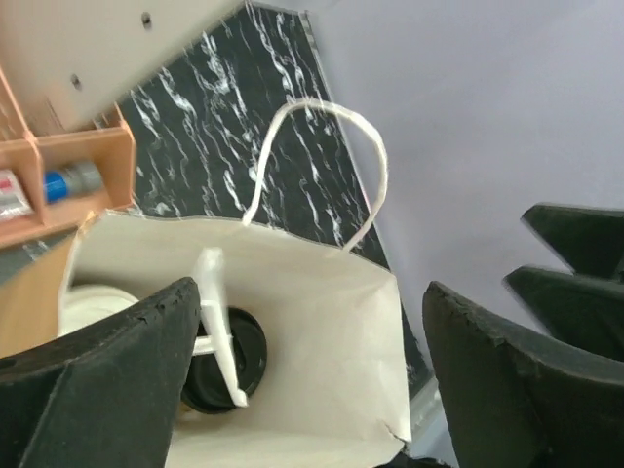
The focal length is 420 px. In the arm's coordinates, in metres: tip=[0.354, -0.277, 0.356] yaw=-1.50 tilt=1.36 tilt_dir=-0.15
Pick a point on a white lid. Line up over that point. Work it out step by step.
White lid: at (95, 301)
Going straight down, the gripper lands at: (44, 359)
Offset right in the picture: about -0.012 m (measured in the arm's xy plane; from this camera angle, the point appears right of the landing spot)
Offset up in the picture: about 0.026 m
Picture right, in the arm's axes = (cos(yaw), sin(yaw)) = (cos(-1.50), sin(-1.50)) = (0.071, -0.997)
Picture up, in the arm's axes = (-sin(yaw), cos(yaw)) = (0.997, 0.071)
Move = offset right * picture right + offset up * picture up = -0.012 * (0.071, -0.997) + 0.026 * (0.997, 0.071) = (0.025, 0.014) m
Goal = tip + move = (0.354, -0.277) + (0.025, 0.014) = (0.379, -0.263) m
Distance to move = sqrt(0.025^2 + 0.014^2) = 0.029 m
Lined up already (within 0.02 m)? 0.029 >= 0.02, so no
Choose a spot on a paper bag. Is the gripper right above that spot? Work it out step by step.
Paper bag: at (325, 418)
Going straight down, the gripper lands at: (44, 359)
Offset right in the picture: about 0.155 m
Offset up in the picture: about -0.046 m
Picture right, in the arm's axes = (cos(yaw), sin(yaw)) = (cos(-1.50), sin(-1.50)) = (0.071, -0.997)
Picture up, in the arm's axes = (-sin(yaw), cos(yaw)) = (0.997, 0.071)
Move = offset right * picture right + offset up * picture up = 0.155 * (0.071, -0.997) + (-0.046) * (0.997, 0.071) = (-0.035, -0.158) m
Goal = tip + move = (0.354, -0.277) + (-0.035, -0.158) = (0.319, -0.435) m
Distance to move = sqrt((-0.035)^2 + (-0.158)^2) = 0.162 m
Lined up (within 0.02 m)? 0.162 >= 0.02, so no
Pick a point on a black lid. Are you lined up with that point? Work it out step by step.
Black lid: at (204, 394)
Going straight down, the gripper lands at: (44, 359)
Offset right in the picture: about 0.084 m
Offset up in the picture: about -0.028 m
Picture right, in the arm's axes = (cos(yaw), sin(yaw)) = (cos(-1.50), sin(-1.50)) = (0.071, -0.997)
Picture up, in the arm's axes = (-sin(yaw), cos(yaw)) = (0.997, 0.071)
Move = offset right * picture right + offset up * picture up = 0.084 * (0.071, -0.997) + (-0.028) * (0.997, 0.071) = (-0.022, -0.086) m
Goal = tip + move = (0.354, -0.277) + (-0.022, -0.086) = (0.332, -0.363) m
Distance to move = sqrt((-0.022)^2 + (-0.086)^2) = 0.089 m
Lined up (within 0.02 m)? 0.089 >= 0.02, so no
